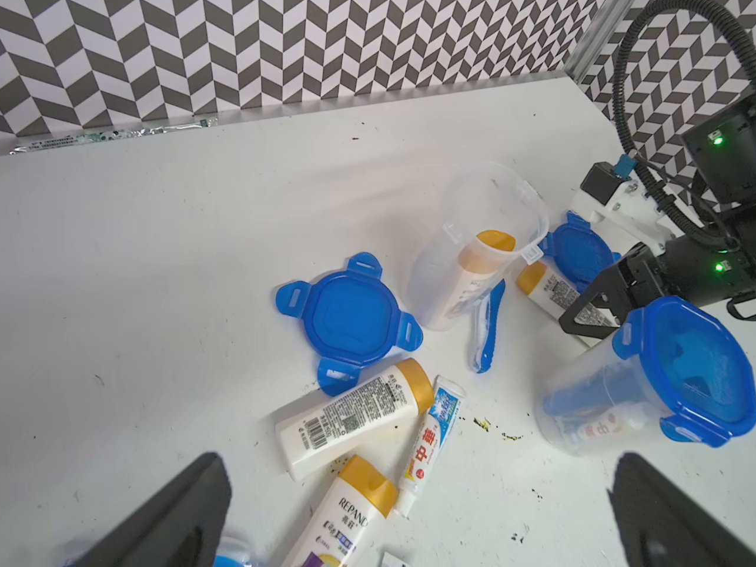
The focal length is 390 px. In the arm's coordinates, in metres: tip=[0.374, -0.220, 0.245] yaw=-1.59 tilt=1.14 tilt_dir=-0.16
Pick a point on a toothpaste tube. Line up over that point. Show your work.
Toothpaste tube: pixel (440, 418)
Going straight down, the gripper lands at: (312, 525)
Error right in the picture ≈ 0.096 m
Error up in the picture ≈ 0.070 m
Picture right, in the arm's axes = (cos(yaw), sin(yaw)) = (cos(-1.59), sin(-1.59)) = (-0.019, -1.000)
Picture up, in the arm's axes = (-sin(yaw), cos(yaw)) = (1.000, -0.019)
Move = error right × picture right + error up × picture up = 0.096 × (-0.019, -1.000) + 0.070 × (1.000, -0.019) = (0.068, -0.097) m
Target = tip + move = (0.374, -0.220) + (0.068, -0.097) = (0.442, -0.317) m
Length of the move = √(0.068² + (-0.097)²) = 0.118 m
Lined up to begin with (within 0.02 m)? 0.118 ≥ 0.02, so no
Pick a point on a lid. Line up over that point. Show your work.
Lid: pixel (691, 355)
Going straight down, the gripper lands at: (312, 525)
Error right in the picture ≈ 0.223 m
Error up in the picture ≈ 0.083 m
Picture right, in the arm's axes = (cos(yaw), sin(yaw)) = (cos(-1.59), sin(-1.59)) = (-0.019, -1.000)
Picture up, in the arm's axes = (-sin(yaw), cos(yaw)) = (1.000, -0.019)
Move = error right × picture right + error up × picture up = 0.223 × (-0.019, -1.000) + 0.083 × (1.000, -0.019) = (0.079, -0.225) m
Target = tip + move = (0.374, -0.220) + (0.079, -0.225) = (0.453, -0.445) m
Length of the move = √(0.079² + (-0.225)²) = 0.238 m
Lined up to begin with (within 0.02 m)? 0.238 ≥ 0.02, so no
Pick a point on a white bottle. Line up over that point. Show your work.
White bottle: pixel (322, 433)
Going straight down, the gripper lands at: (312, 525)
Error right in the picture ≈ -0.001 m
Error up in the picture ≈ 0.049 m
Picture right, in the arm's axes = (cos(yaw), sin(yaw)) = (cos(-1.59), sin(-1.59)) = (-0.019, -1.000)
Picture up, in the arm's axes = (-sin(yaw), cos(yaw)) = (1.000, -0.019)
Move = error right × picture right + error up × picture up = -0.001 × (-0.019, -1.000) + 0.049 × (1.000, -0.019) = (0.049, 0.000) m
Target = tip + move = (0.374, -0.220) + (0.049, 0.000) = (0.423, -0.220) m
Length of the move = √(0.049² + 0.000²) = 0.049 m
Lined up to begin with (within 0.02 m)? 0.049 ≥ 0.02, so no
